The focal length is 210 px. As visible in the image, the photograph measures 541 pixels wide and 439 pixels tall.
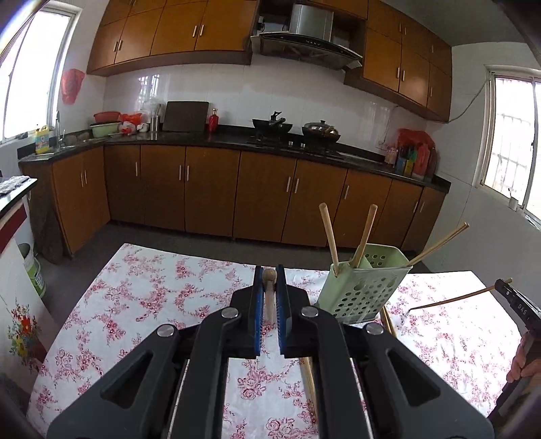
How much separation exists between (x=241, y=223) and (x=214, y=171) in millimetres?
431

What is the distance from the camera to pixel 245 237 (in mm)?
1584

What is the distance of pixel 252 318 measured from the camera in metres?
0.077

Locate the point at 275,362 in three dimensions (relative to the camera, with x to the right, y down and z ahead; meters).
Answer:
(0.008, 0.207, 0.250)

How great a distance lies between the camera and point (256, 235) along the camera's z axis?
1.580 m

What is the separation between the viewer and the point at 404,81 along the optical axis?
1213 mm

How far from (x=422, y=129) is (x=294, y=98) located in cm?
150.7

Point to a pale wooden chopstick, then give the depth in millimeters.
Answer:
(269, 297), 121 millimeters

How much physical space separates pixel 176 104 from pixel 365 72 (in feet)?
5.344

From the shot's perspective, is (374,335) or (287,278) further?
(287,278)

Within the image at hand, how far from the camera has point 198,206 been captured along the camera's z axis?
144.6 centimetres

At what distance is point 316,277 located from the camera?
1.442 feet

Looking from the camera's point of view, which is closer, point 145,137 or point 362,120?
point 145,137

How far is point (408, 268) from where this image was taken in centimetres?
27.2

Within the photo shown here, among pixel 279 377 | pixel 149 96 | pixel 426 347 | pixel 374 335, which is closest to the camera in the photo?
pixel 374 335

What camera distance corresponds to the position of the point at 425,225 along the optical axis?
160.4 centimetres

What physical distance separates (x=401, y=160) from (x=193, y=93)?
2085 mm

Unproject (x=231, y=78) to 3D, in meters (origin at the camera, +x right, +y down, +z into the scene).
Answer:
(-0.343, -1.250, 1.525)
